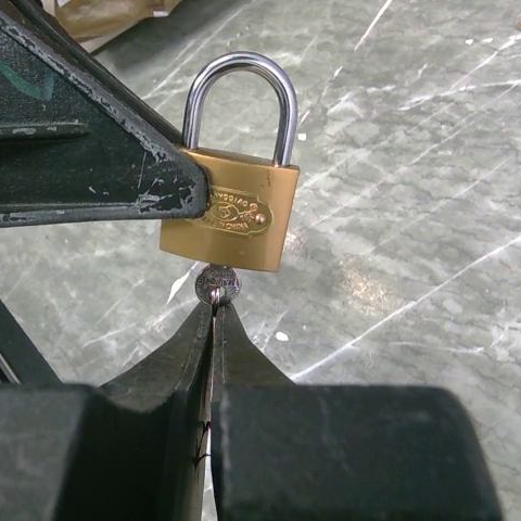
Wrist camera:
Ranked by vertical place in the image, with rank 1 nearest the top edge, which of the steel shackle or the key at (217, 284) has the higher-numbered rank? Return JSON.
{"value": "the key"}
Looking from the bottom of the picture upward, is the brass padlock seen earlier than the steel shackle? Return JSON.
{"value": "yes"}
